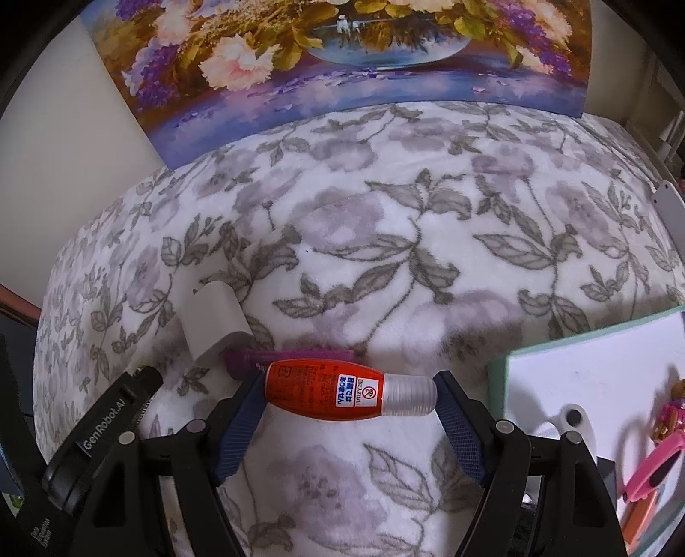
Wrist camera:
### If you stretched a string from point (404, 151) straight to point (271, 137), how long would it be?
14.8 cm

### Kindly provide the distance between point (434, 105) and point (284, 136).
16.9 cm

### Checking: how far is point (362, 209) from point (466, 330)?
10.3 cm

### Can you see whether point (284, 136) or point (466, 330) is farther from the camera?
Point (284, 136)

